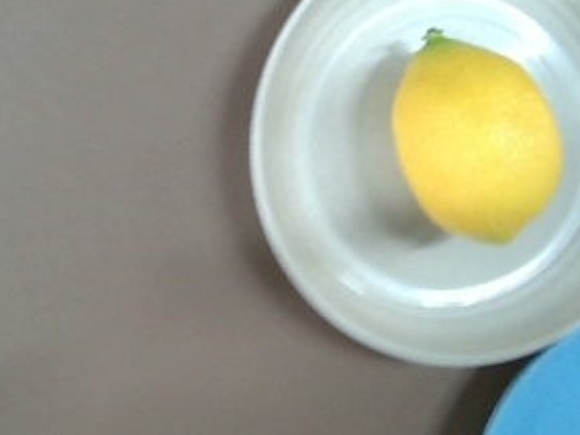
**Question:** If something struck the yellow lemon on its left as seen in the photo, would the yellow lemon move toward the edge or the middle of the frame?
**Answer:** the edge

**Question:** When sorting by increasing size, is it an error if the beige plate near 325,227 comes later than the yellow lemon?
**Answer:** no

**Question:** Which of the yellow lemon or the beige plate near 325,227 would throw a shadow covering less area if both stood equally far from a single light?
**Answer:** the yellow lemon

